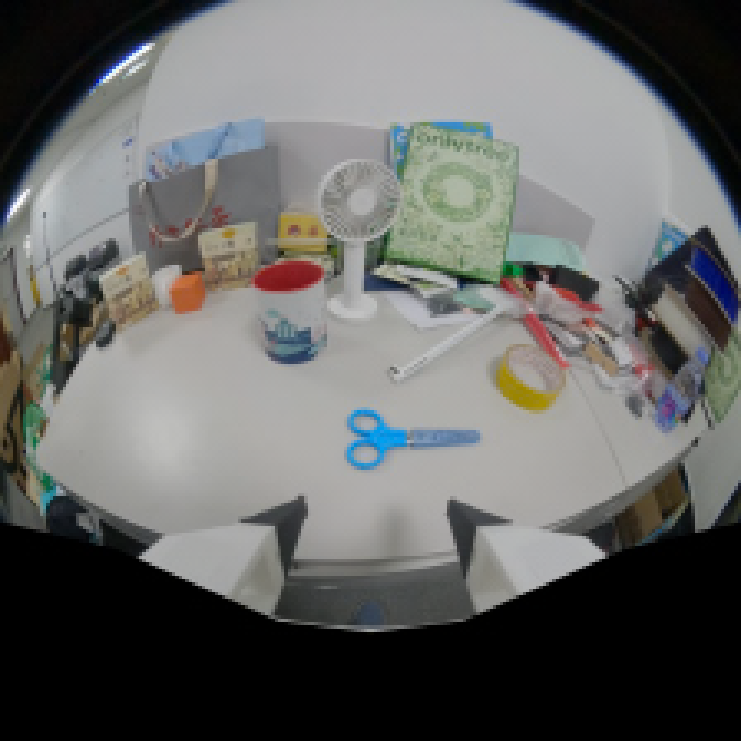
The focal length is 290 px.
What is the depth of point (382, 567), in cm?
19.3
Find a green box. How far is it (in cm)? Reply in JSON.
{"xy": [451, 203], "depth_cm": 42.2}
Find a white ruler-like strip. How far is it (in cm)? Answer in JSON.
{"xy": [444, 348], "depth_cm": 33.8}
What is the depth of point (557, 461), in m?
0.25
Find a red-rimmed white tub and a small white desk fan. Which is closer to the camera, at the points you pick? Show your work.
Red-rimmed white tub: at (296, 309), depth ≈ 27.7 cm
Small white desk fan: at (355, 223), depth ≈ 31.3 cm
Depths: 27.7 < 31.3
Closer to the camera: red-rimmed white tub
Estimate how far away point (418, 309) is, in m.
0.43
